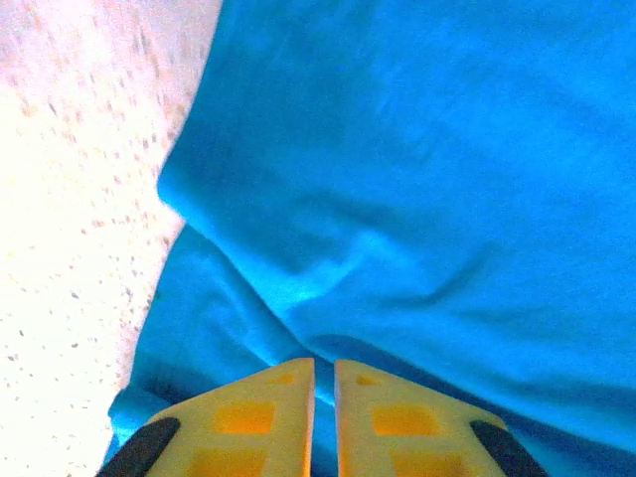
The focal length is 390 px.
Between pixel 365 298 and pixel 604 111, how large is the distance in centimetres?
11.7

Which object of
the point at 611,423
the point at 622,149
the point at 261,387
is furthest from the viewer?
the point at 611,423

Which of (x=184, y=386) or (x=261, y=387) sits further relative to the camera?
(x=184, y=386)

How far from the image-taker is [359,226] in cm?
16.2

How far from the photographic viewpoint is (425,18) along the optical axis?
144 mm

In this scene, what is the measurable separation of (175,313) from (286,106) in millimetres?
104

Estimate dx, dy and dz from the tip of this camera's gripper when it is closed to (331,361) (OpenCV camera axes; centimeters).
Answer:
(0.5, 2.1, 8.0)

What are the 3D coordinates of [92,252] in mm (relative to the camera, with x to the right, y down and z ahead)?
(-105, 7, 179)

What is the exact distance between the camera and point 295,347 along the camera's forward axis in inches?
6.87

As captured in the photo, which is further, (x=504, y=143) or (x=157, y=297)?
(x=157, y=297)

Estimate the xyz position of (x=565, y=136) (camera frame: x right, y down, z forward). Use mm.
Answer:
(95, -39, 146)

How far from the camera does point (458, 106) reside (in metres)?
0.148

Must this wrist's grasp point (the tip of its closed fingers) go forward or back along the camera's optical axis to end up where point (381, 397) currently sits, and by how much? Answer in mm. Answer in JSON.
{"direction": "back", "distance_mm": 22}

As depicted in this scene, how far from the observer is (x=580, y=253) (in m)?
0.155

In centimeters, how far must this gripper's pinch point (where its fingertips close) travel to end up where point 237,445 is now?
3.8

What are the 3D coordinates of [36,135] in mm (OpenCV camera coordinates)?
(-127, -46, 172)

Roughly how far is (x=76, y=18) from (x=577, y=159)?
21.2 cm

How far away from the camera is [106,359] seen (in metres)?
0.189

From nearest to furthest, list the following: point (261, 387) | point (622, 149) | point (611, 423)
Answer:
point (261, 387) → point (622, 149) → point (611, 423)

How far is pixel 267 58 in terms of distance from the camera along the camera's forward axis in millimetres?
154

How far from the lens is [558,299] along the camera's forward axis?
159mm

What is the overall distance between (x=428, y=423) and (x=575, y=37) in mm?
149

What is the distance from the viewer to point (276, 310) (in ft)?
0.560

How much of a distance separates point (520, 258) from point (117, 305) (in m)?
0.181

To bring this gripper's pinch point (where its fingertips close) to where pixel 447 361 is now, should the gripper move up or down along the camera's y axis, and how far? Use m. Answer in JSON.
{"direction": "down", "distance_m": 0.020}

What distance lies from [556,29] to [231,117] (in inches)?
5.03
